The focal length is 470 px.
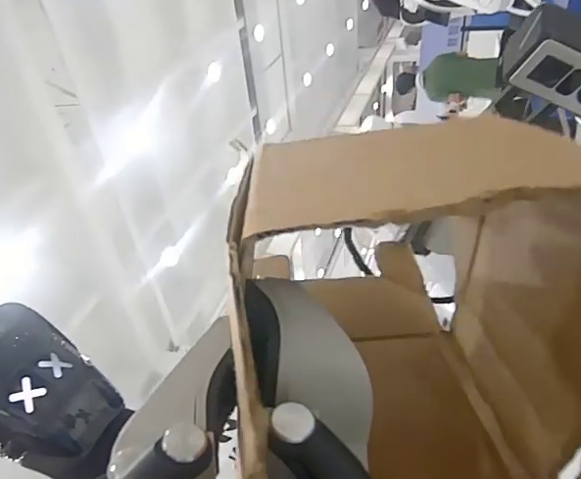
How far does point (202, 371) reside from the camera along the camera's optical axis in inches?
3.94

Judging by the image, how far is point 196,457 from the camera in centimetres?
7.7

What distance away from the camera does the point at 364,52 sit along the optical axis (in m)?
7.787

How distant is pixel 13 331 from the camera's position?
1.791 ft

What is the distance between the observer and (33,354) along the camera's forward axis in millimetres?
541

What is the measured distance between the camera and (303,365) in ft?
0.329

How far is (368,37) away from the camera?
25.688 feet

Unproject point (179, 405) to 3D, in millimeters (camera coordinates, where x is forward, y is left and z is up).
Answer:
(92, 21, -34)

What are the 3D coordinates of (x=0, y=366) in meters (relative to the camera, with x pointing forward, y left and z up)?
(0.508, 0.341, -0.147)

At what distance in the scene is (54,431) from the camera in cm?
50.0

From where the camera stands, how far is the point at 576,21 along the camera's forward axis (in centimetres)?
27.2

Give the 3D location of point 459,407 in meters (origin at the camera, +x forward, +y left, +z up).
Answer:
(0.176, -0.064, -0.062)
